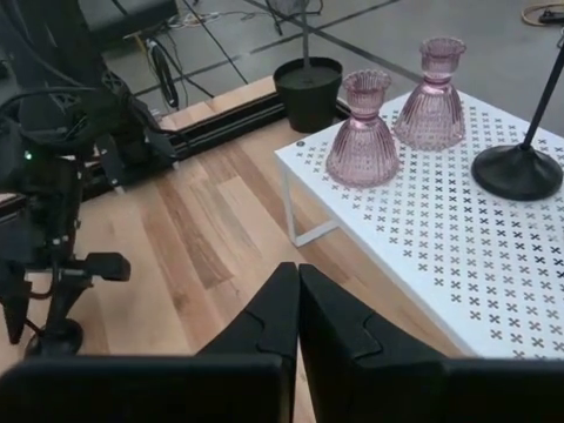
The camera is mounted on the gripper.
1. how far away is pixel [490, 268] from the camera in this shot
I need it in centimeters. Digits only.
28.7
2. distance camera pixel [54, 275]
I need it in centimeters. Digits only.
38.8
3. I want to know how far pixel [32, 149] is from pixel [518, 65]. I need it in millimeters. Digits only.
2999
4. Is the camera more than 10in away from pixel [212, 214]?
yes
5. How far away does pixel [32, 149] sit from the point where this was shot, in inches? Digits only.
14.4
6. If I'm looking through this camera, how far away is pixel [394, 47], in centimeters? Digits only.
302.2
